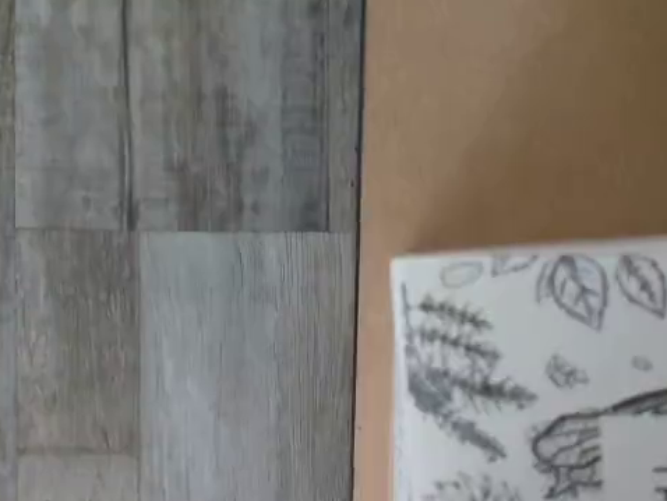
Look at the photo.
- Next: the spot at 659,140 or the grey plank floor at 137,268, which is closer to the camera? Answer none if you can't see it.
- the spot at 659,140
